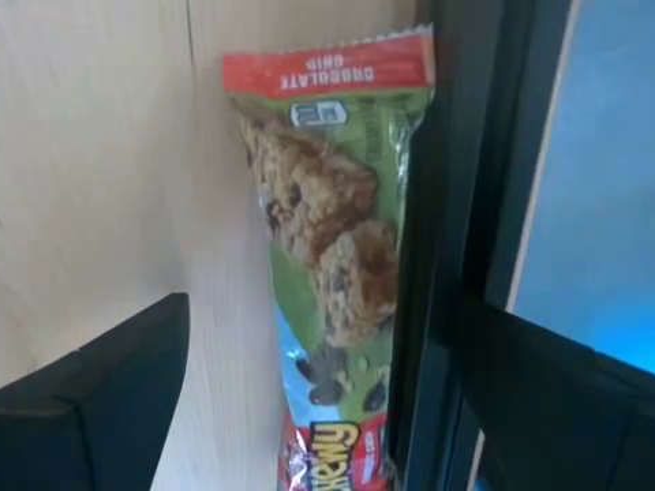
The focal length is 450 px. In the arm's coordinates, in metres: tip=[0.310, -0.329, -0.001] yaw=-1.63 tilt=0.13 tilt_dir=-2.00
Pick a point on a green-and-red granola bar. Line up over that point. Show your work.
Green-and-red granola bar: at (335, 273)
Spot straight below the gripper: (311, 319)
Offset right in the image ≈ 0.002 m
Offset up in the image ≈ 0.018 m
Image right, in the arm's axes = (cos(yaw), sin(yaw)) = (cos(-1.63), sin(-1.63)) = (-0.059, -0.998)
Image up, in the arm's axes = (-sin(yaw), cos(yaw)) = (0.998, -0.059)
Move = offset right × image right + offset up × image up = 0.002 × (-0.059, -0.998) + 0.018 × (0.998, -0.059) = (0.018, -0.003) m
New position = tip + move = (0.310, -0.329) + (0.018, -0.003) = (0.328, -0.332) m
Length of the move = √(0.018² + (-0.003)²) = 0.018 m
Lined up before moving (within 0.02 m)? 0.018 < 0.02, so yes
